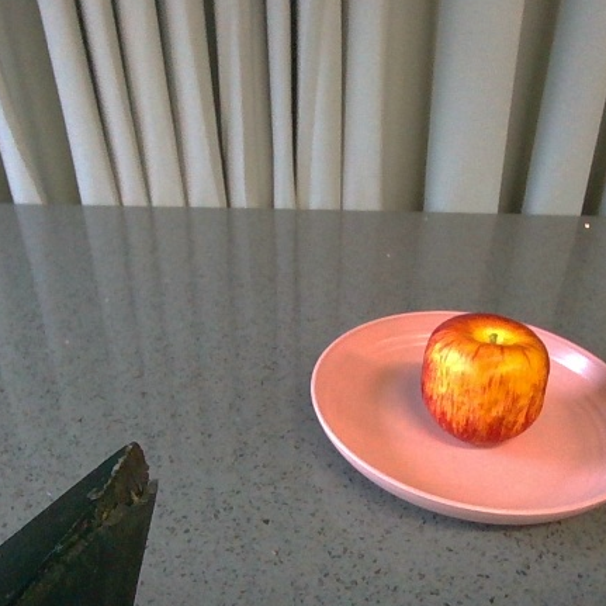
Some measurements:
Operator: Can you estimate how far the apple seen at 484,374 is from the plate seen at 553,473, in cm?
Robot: Straight line: 7.2 cm.
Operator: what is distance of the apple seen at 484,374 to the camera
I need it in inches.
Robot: I'd say 11.4 in.
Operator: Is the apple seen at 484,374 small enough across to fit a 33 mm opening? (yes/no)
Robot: no
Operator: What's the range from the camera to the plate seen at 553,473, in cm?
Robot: The plate seen at 553,473 sits about 30.6 cm away.
